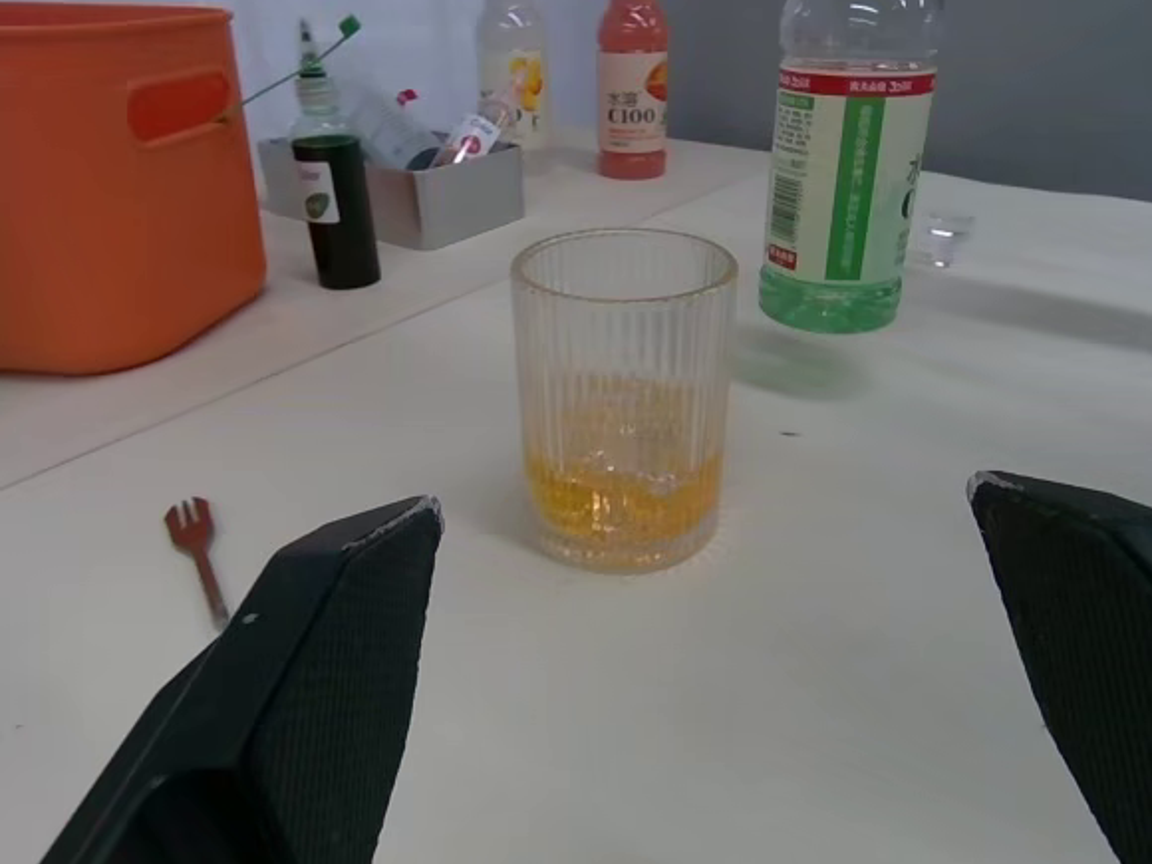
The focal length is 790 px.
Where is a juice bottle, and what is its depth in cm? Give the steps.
Position in the image: (632, 26)
Edges: (598, 71), (666, 71)
Apparent size = 666 - 598 = 68 px
Actual size ≈ 5.9 cm
Distance from the camera = focal length · actual size / apparent size = 790 · 5.9 / 68 = 68.5 cm
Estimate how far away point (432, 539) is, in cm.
9.6
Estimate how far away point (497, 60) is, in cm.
66.1
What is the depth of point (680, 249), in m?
0.259
